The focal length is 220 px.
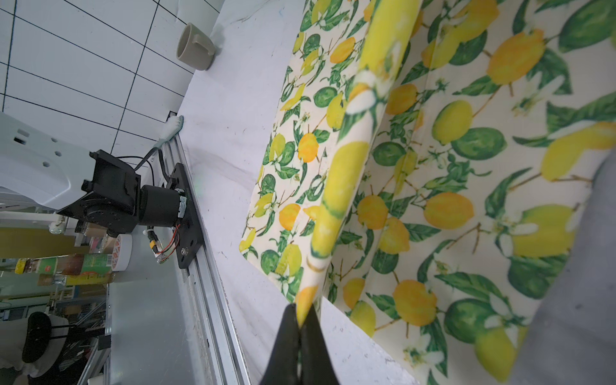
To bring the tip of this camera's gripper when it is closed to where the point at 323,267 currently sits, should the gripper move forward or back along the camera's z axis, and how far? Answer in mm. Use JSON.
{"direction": "back", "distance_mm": 19}

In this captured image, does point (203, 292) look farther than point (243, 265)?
Yes

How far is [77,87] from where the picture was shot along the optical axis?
1.462 ft

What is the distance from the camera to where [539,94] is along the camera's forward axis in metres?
0.105

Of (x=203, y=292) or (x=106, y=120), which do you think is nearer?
(x=203, y=292)

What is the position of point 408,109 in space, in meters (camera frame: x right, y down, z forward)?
(0.073, -0.052, 0.145)

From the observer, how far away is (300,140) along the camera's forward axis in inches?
8.08

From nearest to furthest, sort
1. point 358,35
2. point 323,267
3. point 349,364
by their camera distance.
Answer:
1. point 323,267
2. point 349,364
3. point 358,35

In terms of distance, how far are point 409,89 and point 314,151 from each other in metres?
0.082

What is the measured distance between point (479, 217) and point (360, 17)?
0.169 m

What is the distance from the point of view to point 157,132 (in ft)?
1.884

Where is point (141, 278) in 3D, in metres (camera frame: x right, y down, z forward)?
(-0.354, 0.183, 0.479)

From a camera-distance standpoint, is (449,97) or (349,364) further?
(349,364)

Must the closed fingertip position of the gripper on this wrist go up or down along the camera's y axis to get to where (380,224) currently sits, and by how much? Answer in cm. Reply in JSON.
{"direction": "up", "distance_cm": 2.9}

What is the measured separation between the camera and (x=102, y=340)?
539mm

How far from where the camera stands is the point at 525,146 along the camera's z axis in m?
0.106

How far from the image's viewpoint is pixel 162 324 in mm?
363

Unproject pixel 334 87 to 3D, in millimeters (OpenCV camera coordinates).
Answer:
(30, -84, 186)

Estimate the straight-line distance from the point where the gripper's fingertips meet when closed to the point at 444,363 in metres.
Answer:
0.086

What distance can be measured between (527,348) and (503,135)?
97mm

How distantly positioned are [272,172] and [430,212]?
147 mm

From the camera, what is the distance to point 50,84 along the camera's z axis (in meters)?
0.422

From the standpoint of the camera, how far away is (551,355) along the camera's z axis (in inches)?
3.74

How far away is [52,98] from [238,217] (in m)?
0.498

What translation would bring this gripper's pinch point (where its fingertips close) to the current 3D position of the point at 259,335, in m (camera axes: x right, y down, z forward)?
(-0.040, 0.085, 0.121)

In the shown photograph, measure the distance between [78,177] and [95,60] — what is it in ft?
1.084

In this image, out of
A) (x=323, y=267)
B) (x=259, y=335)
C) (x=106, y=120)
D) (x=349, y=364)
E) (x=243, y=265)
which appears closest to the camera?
(x=323, y=267)
